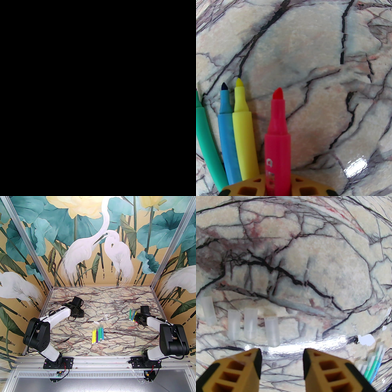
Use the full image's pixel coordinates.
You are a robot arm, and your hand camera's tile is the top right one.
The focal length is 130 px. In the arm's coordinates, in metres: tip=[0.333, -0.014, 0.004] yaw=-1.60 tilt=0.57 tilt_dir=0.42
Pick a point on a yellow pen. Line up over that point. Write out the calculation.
Yellow pen: at (244, 135)
Going straight down, the gripper lands at: (282, 169)
Offset right in the image ~ -0.026 m
Offset up in the image ~ 0.026 m
Image right, in the arm's axes = (cos(yaw), sin(yaw)) = (cos(-1.60), sin(-1.60)) = (-0.029, -1.000)
Image up, in the arm's axes = (-sin(yaw), cos(yaw)) = (1.000, -0.029)
Move = offset right * image right + offset up * image up = -0.026 * (-0.029, -1.000) + 0.026 * (1.000, -0.029) = (0.027, 0.025) m
Target = tip + move = (0.333, -0.014) + (0.027, 0.025) = (0.360, 0.011) m
Distance to move = sqrt(0.027**2 + 0.025**2) = 0.037 m
Lined up before the move (within 0.02 m)? 0.037 >= 0.02, so no
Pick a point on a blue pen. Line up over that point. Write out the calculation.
Blue pen: at (227, 138)
Going straight down, the gripper lands at: (282, 169)
Offset right in the image ~ -0.042 m
Offset up in the image ~ 0.021 m
Image right, in the arm's axes = (cos(yaw), sin(yaw)) = (cos(-1.60), sin(-1.60)) = (-0.029, -1.000)
Image up, in the arm's axes = (-sin(yaw), cos(yaw)) = (1.000, -0.029)
Move = offset right * image right + offset up * image up = -0.042 * (-0.029, -1.000) + 0.021 * (1.000, -0.029) = (0.022, 0.041) m
Target = tip + move = (0.333, -0.014) + (0.022, 0.041) = (0.355, 0.027) m
Distance to move = sqrt(0.022**2 + 0.041**2) = 0.047 m
Lined up before the move (within 0.02 m)? 0.047 >= 0.02, so no
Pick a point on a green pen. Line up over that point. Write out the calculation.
Green pen: at (204, 138)
Going straight down, the gripper lands at: (282, 169)
Offset right in the image ~ -0.072 m
Offset up in the image ~ 0.017 m
Image right, in the arm's axes = (cos(yaw), sin(yaw)) = (cos(-1.60), sin(-1.60)) = (-0.029, -1.000)
Image up, in the arm's axes = (-sin(yaw), cos(yaw)) = (1.000, -0.029)
Move = offset right * image right + offset up * image up = -0.072 * (-0.029, -1.000) + 0.017 * (1.000, -0.029) = (0.019, 0.072) m
Target = tip + move = (0.333, -0.014) + (0.019, 0.072) = (0.352, 0.058) m
Distance to move = sqrt(0.019**2 + 0.072**2) = 0.074 m
Lined up before the move (within 0.02 m)? 0.074 >= 0.02, so no
